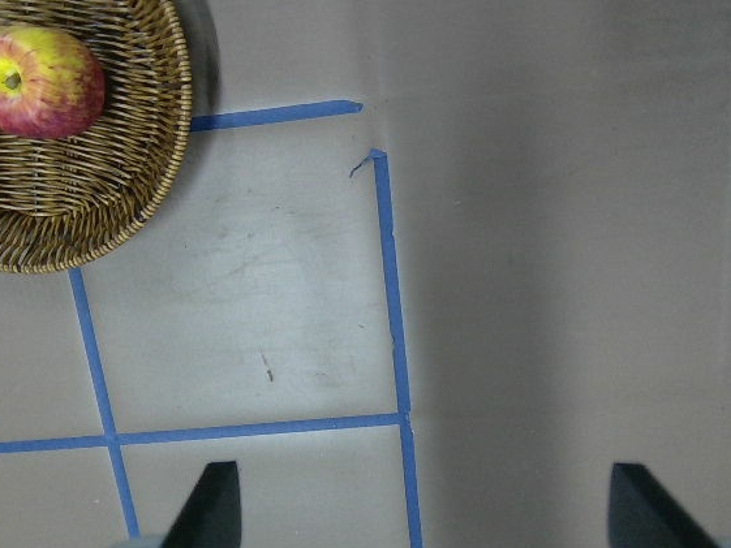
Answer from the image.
Q: Could you estimate how far the spot at <31, 363> is from the camera? Tell me briefly.
A: I'd estimate 46.6 cm.
Q: How far off is the spot at <86, 146> from whoever took this picture? Tell me briefly.
A: The camera is 42.5 cm from the spot at <86, 146>.
Q: What distance separates the spot at <623, 382> from the spot at <491, 467>? Tell me briefly.
A: Somewhere around 12.0 cm.
